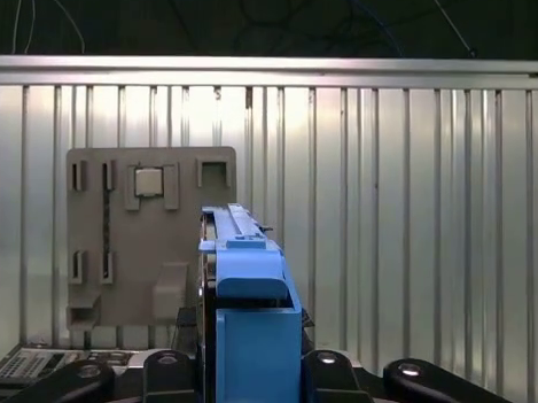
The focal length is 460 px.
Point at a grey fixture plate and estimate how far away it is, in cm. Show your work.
Location: (149, 253)
Edge pixels: (150, 148), (150, 325)
Apparent size = 325 - 148 = 177 px
True size: about 21.7 cm
Depth = focal length * true size / apparent size = 460 * 21.7 / 177 = 56.4 cm
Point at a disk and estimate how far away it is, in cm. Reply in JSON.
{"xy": [248, 314], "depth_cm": 11.3}
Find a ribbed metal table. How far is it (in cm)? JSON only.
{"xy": [419, 218], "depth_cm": 57.6}
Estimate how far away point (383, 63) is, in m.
0.575
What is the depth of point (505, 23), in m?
1.451
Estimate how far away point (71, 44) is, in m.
1.409
